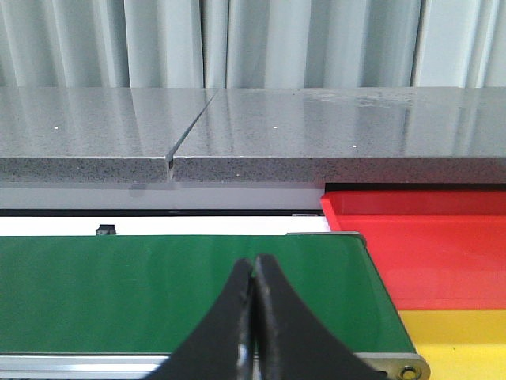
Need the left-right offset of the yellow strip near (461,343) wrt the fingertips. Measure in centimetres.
right by 18.0 centimetres
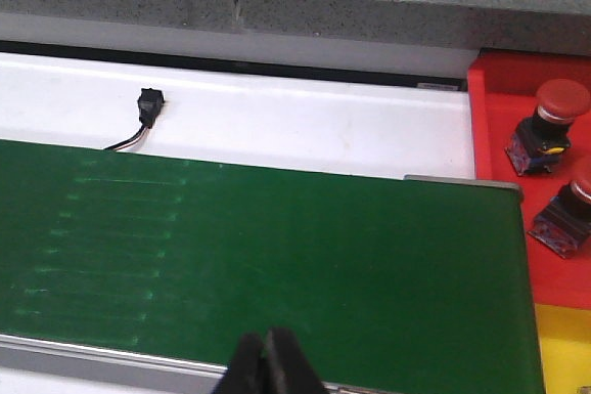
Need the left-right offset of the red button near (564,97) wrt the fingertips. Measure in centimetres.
right by 22.1 centimetres
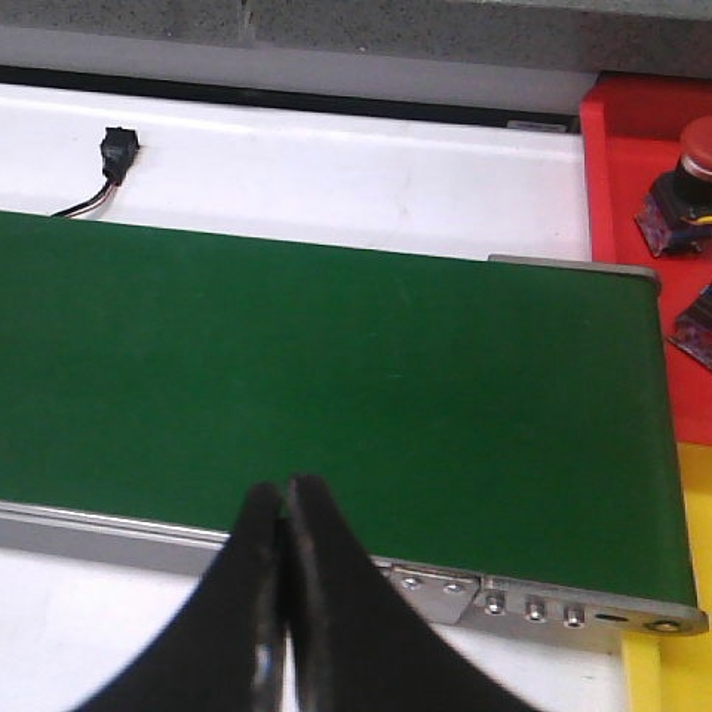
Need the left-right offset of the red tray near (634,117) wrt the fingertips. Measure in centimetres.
right by 21.8 centimetres
